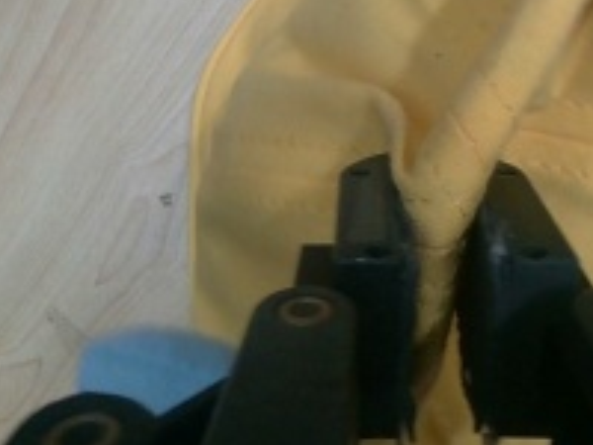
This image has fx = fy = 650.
Answer this for the image: pixel [4, 188] closer to the camera than pixel [378, 339]? Answer yes or no.
No.
what is distance of pixel [93, 75] to the camera
(in cm) Leave out the unit.
24.1
how far away is pixel [16, 143] from the camera in this shot
(in cm) Leave out the unit.
25.3
Distance from pixel [378, 339] to pixel [28, 348] in cm? Leave out the unit.
20.9
What's the 3D distance pixel [146, 363] to pixel [4, 188] in cm? Leave out the unit.
8.7
